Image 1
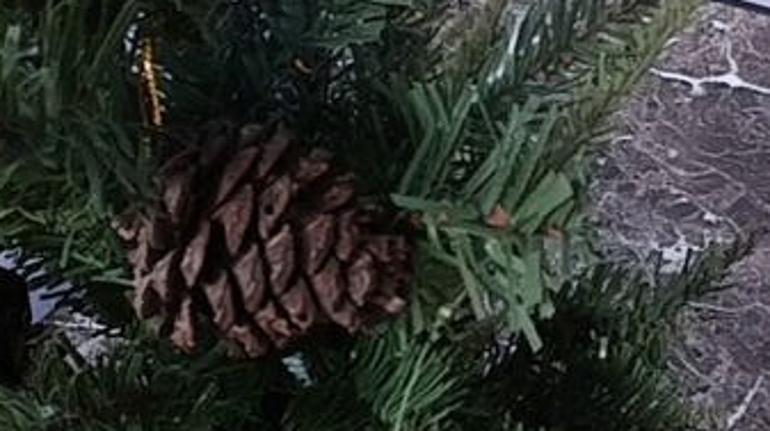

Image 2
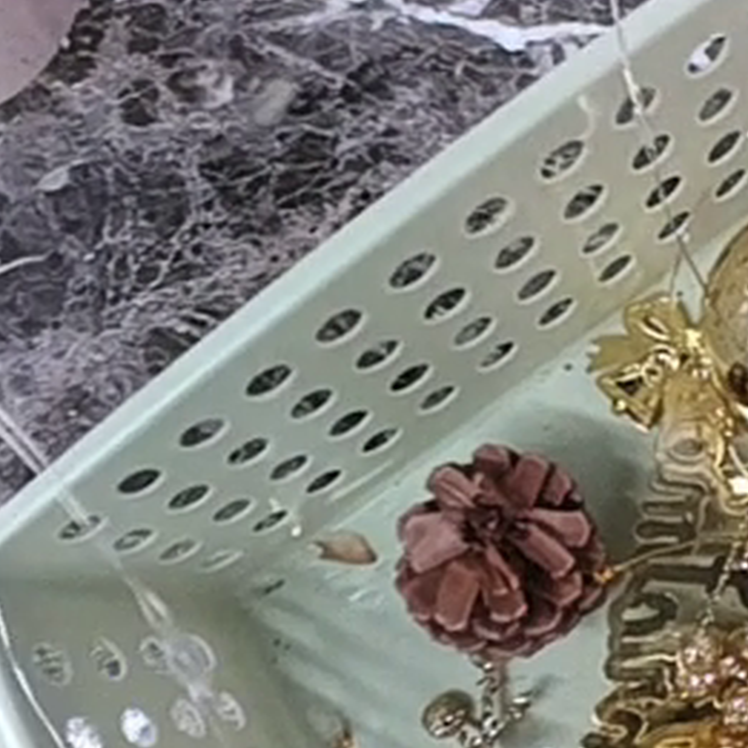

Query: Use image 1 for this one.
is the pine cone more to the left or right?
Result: Left.
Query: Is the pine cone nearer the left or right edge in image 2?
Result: Right.
